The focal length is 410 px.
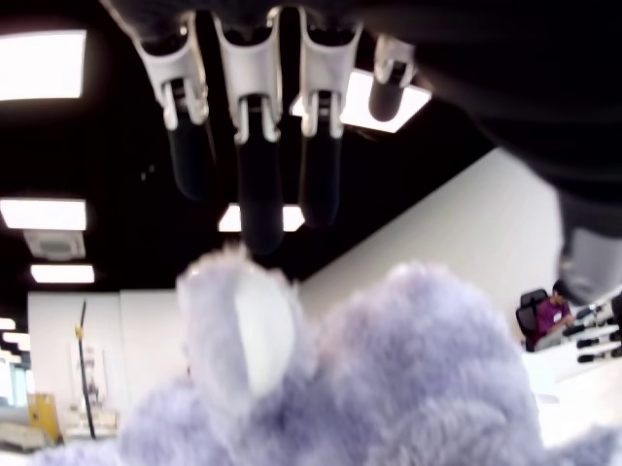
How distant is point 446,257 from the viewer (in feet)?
15.573

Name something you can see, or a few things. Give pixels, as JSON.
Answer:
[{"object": "purple doll", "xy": [389, 387]}, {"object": "person", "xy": [551, 313]}]

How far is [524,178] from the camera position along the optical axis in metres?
3.893
